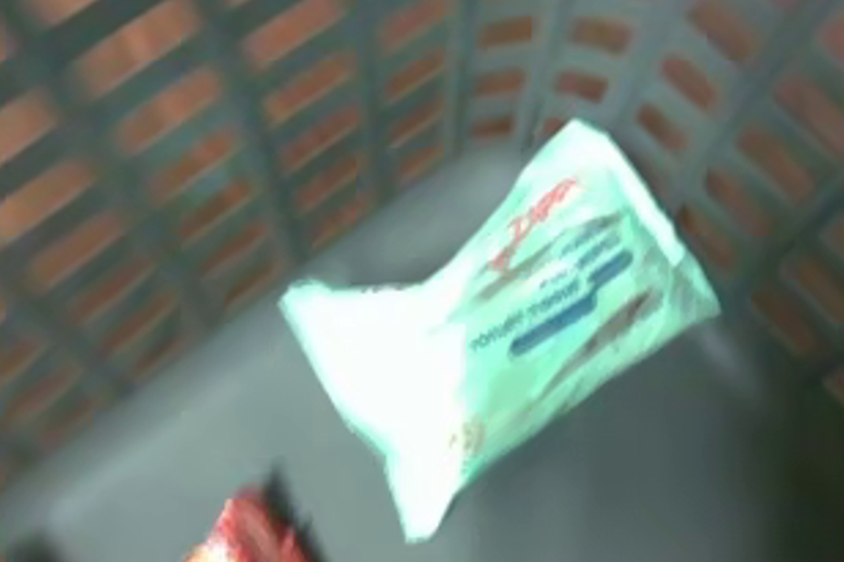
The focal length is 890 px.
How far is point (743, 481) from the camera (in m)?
0.273
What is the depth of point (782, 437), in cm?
27.7
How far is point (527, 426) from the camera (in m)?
0.272
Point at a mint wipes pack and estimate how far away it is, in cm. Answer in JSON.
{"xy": [456, 360], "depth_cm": 26.5}
